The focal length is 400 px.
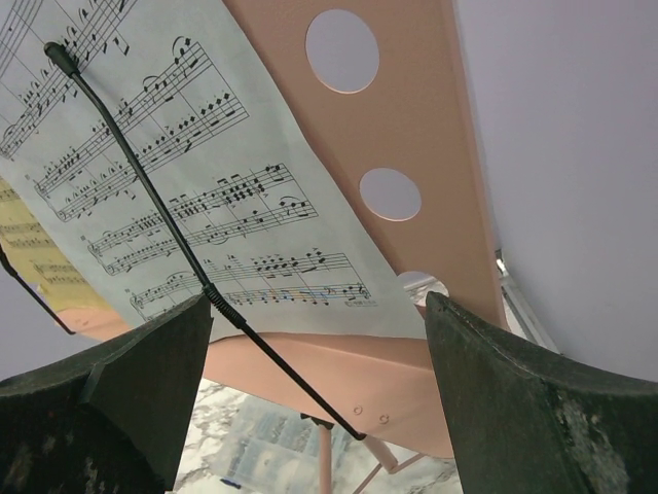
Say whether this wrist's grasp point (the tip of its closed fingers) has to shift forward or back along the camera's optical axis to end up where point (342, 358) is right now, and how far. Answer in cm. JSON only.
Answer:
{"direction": "forward", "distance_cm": 4.5}

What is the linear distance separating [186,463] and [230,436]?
9.2cm

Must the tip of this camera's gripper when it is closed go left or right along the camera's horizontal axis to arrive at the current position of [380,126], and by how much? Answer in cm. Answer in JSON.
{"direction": "right", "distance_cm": 2.1}

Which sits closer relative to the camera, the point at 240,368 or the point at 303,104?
the point at 303,104

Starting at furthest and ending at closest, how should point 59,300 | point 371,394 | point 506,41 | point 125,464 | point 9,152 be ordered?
point 506,41
point 59,300
point 9,152
point 371,394
point 125,464

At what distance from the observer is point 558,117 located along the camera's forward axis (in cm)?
41.5

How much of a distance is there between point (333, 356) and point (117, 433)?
0.401 ft

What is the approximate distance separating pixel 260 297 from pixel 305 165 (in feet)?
0.267

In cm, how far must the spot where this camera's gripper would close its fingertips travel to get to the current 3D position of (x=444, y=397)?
5.4

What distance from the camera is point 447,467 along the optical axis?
1.838 ft

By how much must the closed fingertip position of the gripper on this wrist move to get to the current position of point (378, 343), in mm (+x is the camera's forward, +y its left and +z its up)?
(38, -27, -24)

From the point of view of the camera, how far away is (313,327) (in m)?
0.196

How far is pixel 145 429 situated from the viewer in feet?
0.318

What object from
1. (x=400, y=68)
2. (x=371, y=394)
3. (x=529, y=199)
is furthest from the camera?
(x=529, y=199)

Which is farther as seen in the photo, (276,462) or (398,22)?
(276,462)

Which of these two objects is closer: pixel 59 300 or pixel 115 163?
pixel 115 163

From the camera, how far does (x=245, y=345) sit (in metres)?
0.229

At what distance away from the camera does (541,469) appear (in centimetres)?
6.7

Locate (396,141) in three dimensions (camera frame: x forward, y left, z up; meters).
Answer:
(0.124, -0.020, 0.033)

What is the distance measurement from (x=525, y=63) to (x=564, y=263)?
248 mm

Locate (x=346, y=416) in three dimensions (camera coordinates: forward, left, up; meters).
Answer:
(0.180, -0.007, -0.074)

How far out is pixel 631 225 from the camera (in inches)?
14.34

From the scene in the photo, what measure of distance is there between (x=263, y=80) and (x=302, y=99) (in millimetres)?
14

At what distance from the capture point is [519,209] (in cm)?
60.0

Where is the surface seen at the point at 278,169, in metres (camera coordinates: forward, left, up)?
(0.148, 0.020, 0.029)

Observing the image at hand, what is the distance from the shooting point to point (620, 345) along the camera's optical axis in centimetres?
43.8

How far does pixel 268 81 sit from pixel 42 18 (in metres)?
0.092
